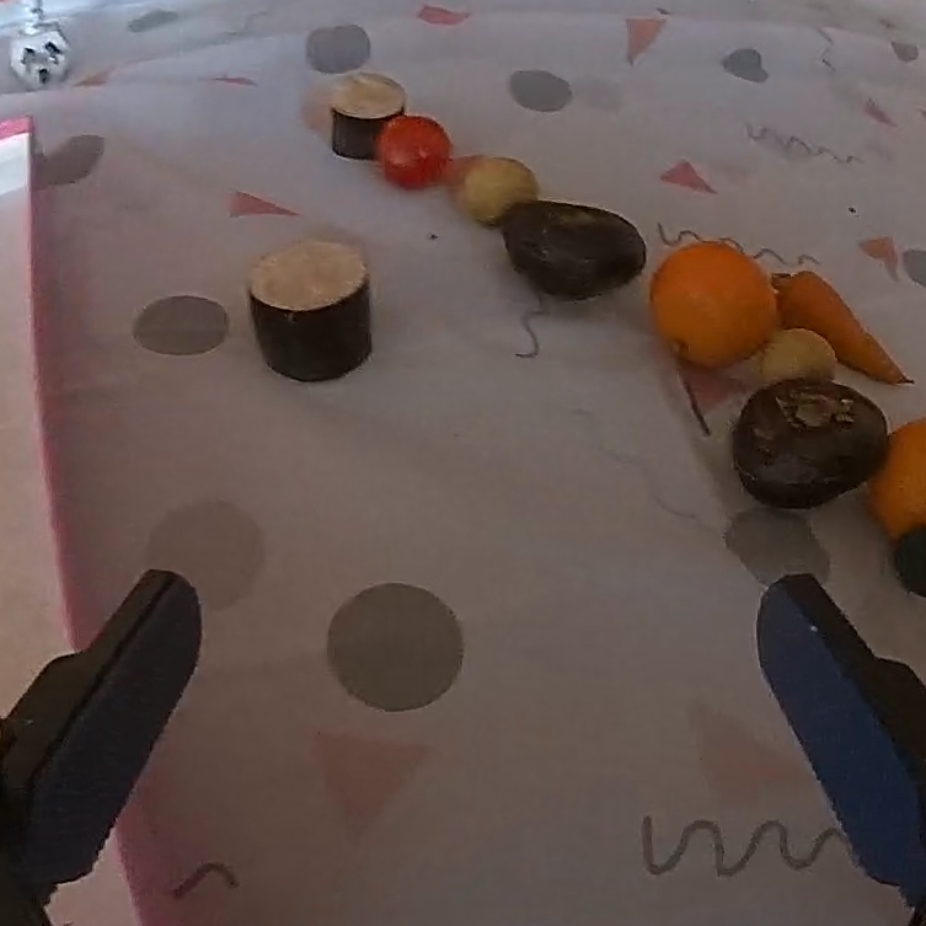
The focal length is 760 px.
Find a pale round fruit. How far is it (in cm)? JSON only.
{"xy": [497, 191], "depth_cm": 26.8}
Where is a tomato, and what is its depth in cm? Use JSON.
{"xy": [413, 150], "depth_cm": 27.7}
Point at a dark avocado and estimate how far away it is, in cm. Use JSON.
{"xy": [573, 249], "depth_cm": 23.5}
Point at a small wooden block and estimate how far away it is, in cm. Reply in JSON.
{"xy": [364, 113], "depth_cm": 28.6}
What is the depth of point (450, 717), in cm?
15.2
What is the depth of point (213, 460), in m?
0.191
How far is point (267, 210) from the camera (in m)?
0.265
